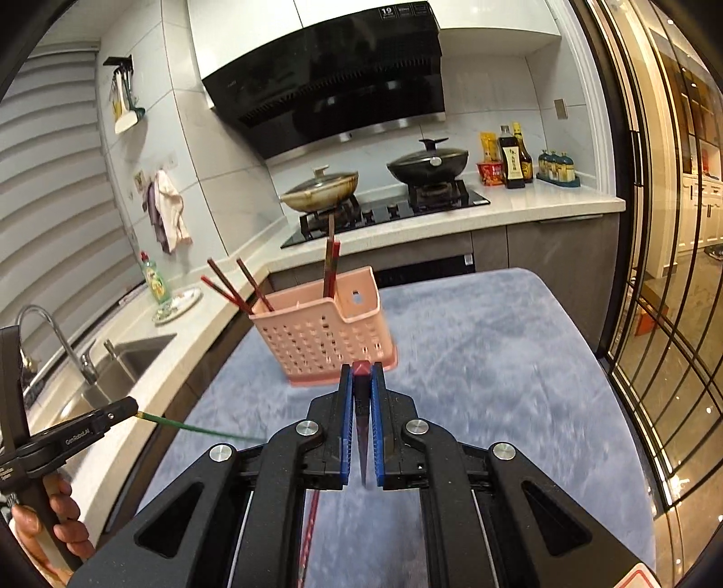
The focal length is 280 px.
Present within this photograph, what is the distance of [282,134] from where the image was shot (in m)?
1.071

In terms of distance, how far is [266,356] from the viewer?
0.544 m

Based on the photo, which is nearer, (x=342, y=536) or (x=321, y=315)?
(x=342, y=536)

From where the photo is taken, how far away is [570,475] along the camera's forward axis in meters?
0.185

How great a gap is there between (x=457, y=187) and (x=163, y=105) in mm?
1165

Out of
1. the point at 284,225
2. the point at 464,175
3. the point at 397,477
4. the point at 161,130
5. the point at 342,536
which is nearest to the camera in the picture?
the point at 397,477

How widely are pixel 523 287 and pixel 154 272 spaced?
1.197m

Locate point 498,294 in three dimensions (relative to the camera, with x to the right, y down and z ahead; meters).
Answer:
(0.257, -0.019, 0.492)

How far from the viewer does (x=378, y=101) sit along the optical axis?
960 mm

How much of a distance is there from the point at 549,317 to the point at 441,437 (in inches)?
16.95

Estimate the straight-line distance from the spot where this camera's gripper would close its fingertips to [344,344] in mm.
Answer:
264

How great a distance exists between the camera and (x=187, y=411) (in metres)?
0.489

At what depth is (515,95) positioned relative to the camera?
3.063 feet

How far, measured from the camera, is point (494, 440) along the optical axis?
0.857ft

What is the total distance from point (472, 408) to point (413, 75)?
117.1 centimetres

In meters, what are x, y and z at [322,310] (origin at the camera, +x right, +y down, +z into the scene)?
(-0.052, 0.008, 0.361)

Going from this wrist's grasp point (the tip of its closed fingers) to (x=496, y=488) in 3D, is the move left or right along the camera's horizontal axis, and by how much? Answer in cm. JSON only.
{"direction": "right", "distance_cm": 3.4}

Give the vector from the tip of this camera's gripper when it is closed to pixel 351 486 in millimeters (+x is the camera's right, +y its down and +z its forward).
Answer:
(-14, 169, 138)

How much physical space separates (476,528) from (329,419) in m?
0.057

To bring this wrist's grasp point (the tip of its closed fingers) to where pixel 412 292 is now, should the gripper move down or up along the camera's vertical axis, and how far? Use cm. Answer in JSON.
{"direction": "up", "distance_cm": 6.1}

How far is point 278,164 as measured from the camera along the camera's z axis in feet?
4.149

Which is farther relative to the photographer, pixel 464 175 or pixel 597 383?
pixel 464 175

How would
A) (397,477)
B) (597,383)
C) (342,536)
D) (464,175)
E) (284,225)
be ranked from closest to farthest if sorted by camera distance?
(397,477) → (342,536) → (597,383) → (464,175) → (284,225)

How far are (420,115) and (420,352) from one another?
1094mm

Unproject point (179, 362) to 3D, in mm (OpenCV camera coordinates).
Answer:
(-385, 123, 486)

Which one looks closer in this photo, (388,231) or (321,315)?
(321,315)

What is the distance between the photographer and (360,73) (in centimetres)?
78.3
